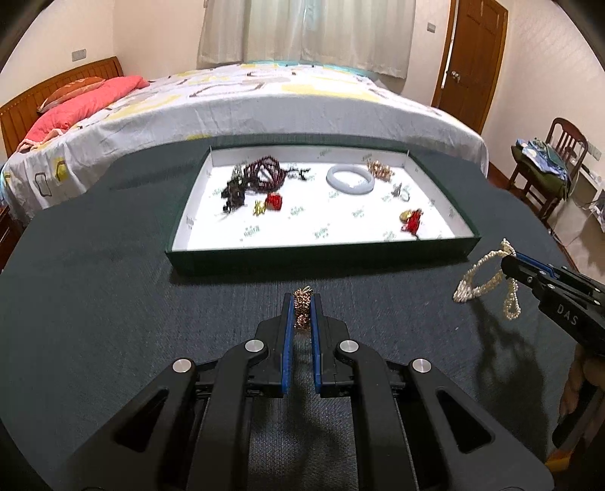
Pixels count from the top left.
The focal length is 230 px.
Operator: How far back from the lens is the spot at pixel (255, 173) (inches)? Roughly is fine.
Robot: 12
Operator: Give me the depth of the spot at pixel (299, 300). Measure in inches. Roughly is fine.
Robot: 5
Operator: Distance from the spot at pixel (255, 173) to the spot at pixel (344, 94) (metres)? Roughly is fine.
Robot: 0.37
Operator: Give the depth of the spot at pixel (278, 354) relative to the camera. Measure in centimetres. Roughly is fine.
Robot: 8
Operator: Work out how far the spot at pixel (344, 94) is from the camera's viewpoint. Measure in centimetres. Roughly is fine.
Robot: 48
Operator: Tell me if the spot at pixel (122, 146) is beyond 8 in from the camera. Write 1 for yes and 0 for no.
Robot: 1
